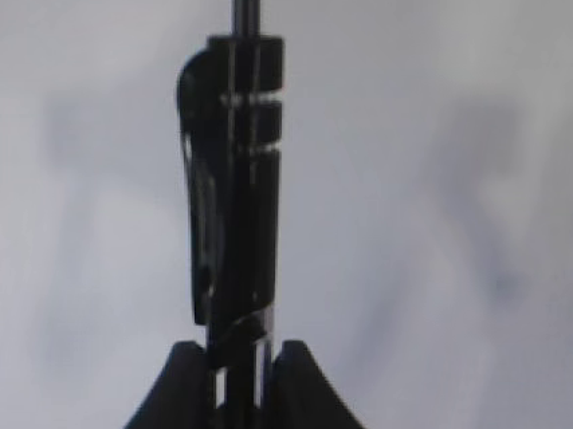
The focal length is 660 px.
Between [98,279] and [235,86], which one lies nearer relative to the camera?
[235,86]

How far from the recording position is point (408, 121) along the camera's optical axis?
0.23m

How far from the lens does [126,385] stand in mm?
229

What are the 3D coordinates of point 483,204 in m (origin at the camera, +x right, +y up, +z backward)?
(0.067, 0.003, -0.230)

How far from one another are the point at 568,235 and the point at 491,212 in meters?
0.03

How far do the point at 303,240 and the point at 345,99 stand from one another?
5.1 centimetres

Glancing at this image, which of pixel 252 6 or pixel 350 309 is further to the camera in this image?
pixel 350 309

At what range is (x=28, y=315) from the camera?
0.757 ft

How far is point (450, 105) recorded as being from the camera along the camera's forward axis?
9.10 inches

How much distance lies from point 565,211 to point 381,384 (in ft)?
0.28

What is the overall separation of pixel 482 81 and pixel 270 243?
0.15 m

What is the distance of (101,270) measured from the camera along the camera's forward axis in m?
0.23

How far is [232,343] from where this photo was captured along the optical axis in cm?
10.8

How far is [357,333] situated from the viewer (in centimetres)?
22.9

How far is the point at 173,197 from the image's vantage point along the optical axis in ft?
0.76

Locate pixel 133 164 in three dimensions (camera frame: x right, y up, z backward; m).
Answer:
(-0.055, 0.018, -0.232)

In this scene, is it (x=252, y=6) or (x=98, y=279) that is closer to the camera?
(x=252, y=6)

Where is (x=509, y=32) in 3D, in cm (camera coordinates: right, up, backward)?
(7.5, 6.2, -23.1)

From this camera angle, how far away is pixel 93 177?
0.23m

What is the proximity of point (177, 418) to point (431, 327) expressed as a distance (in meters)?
0.16
